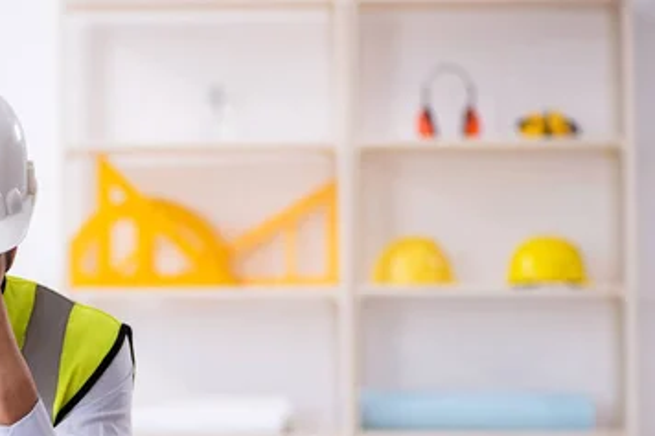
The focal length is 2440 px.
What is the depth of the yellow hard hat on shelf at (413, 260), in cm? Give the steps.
Endpoints: (373, 271), (453, 272)
Actual size ≈ 17.3 cm
Apparent size = √((453 − 373)² + (272 − 271)²) = 80 px
Depth = focal length × actual size ÷ apparent size = 2440 × 17.3 ÷ 80 = 527.6 cm
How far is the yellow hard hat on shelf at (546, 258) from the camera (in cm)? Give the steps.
Endpoints: (507, 271), (586, 271)
Actual size ≈ 17.0 cm
Apparent size = 586 − 507 = 79 px
Depth = focal length × actual size ÷ apparent size = 2440 × 17.0 ÷ 79 = 525.1 cm
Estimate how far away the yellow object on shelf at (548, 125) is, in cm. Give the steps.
Endpoints: (516, 125), (577, 124)
Actual size ≈ 13.4 cm
Apparent size = √((577 − 516)² + (125 − 124)²) = 61 px
Depth = focal length × actual size ÷ apparent size = 2440 × 13.4 ÷ 61 = 536.0 cm
